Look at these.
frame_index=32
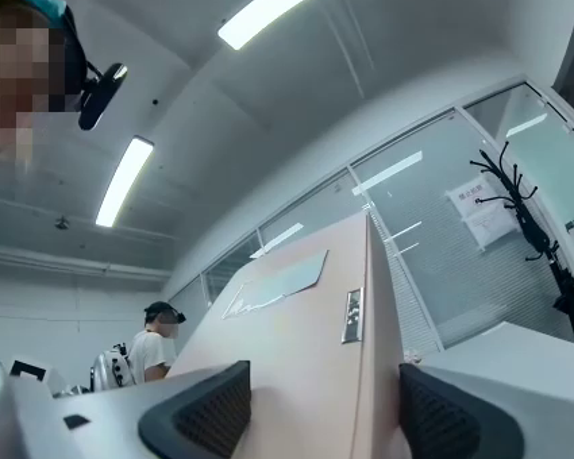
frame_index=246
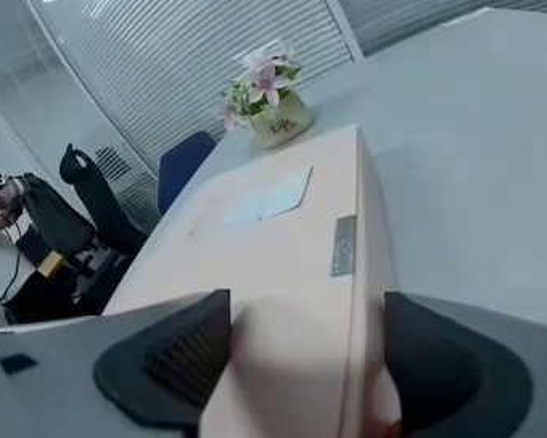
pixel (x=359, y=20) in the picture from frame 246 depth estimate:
0.5 metres
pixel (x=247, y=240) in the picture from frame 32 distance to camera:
2.2 metres
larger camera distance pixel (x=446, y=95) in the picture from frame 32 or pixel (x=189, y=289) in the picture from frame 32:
pixel (x=189, y=289) in the picture from frame 32
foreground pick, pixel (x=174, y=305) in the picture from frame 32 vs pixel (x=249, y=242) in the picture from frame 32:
pixel (x=249, y=242) in the picture from frame 32
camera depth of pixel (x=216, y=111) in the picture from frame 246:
0.9 metres
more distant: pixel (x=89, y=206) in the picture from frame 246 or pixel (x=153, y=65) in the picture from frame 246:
pixel (x=89, y=206) in the picture from frame 246
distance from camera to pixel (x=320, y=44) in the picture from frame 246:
0.6 metres
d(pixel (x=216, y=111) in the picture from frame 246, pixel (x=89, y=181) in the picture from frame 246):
0.8 metres
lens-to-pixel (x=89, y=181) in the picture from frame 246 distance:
1.1 metres
